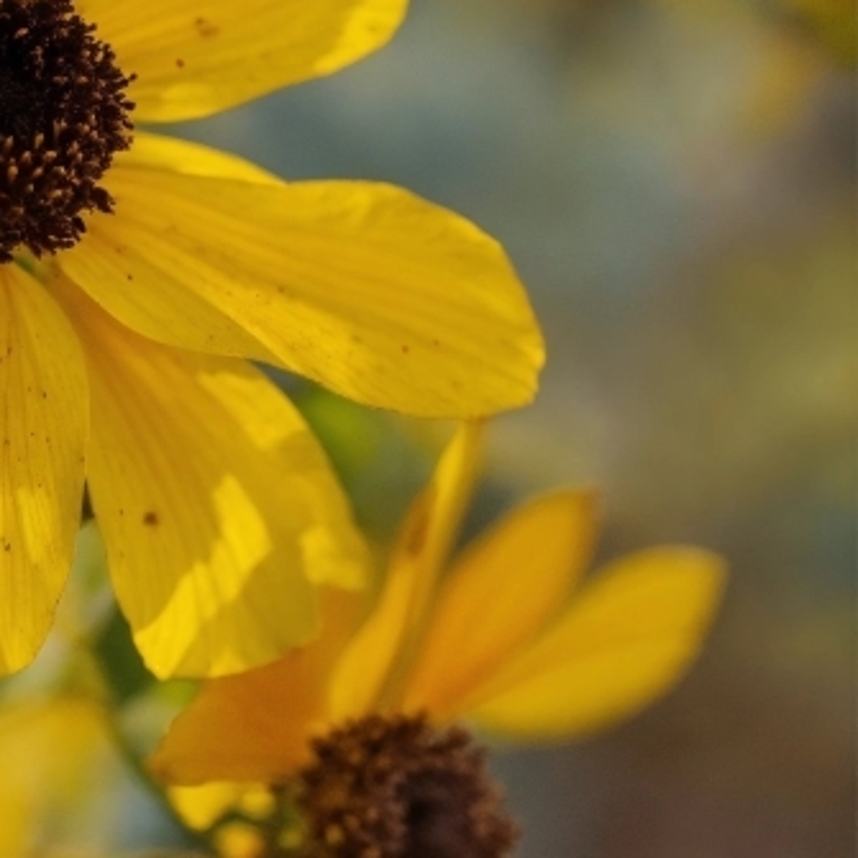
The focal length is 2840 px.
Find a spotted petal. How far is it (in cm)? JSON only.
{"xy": [316, 285], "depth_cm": 11.4}
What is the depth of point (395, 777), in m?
0.131
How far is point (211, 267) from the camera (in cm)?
11.4
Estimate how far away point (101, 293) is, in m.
0.112
